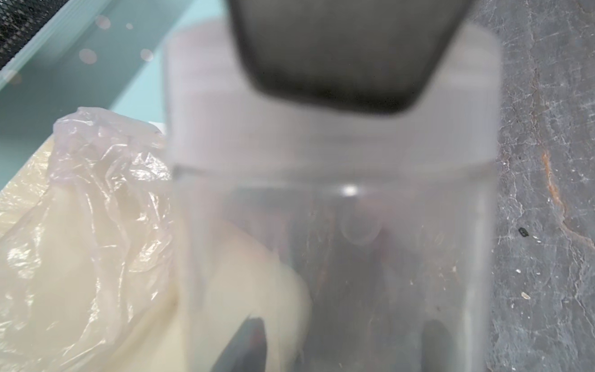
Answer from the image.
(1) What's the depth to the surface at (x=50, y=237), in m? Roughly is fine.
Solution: ~0.17 m.
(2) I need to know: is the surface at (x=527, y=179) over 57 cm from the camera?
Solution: No.
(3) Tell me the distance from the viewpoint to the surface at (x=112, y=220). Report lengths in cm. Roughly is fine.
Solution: ~17 cm.
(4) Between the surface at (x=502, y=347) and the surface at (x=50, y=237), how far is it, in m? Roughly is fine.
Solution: ~0.30 m.
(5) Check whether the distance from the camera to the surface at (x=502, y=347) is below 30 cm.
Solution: Yes.
